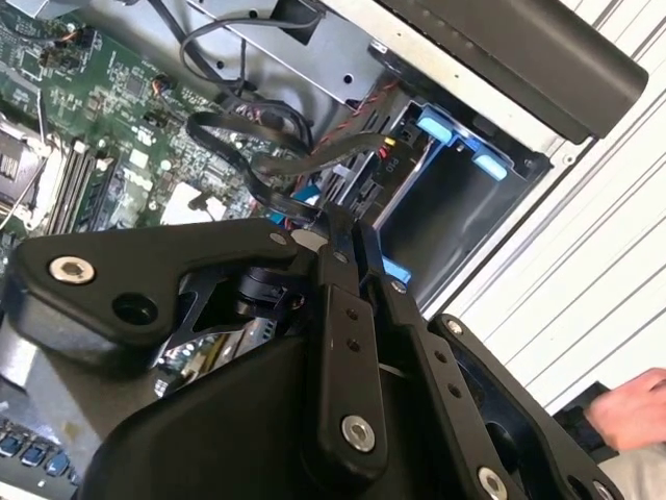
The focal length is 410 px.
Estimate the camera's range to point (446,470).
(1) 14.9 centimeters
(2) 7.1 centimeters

(2) 7.1 centimeters

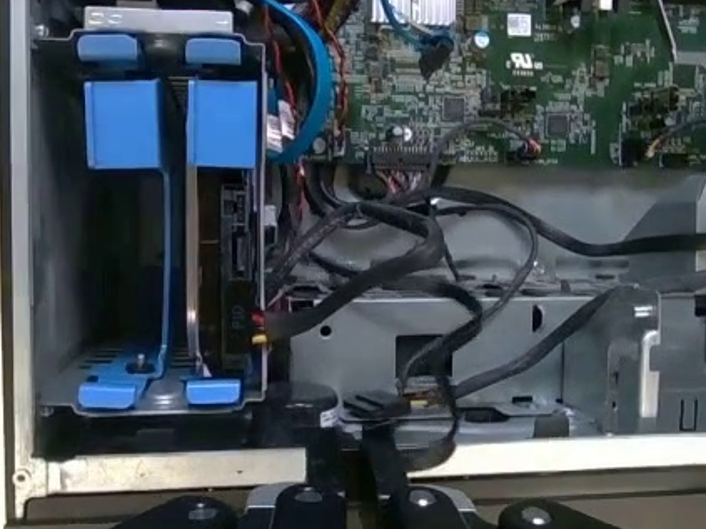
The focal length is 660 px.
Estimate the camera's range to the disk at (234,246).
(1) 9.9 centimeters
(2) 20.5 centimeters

(2) 20.5 centimeters

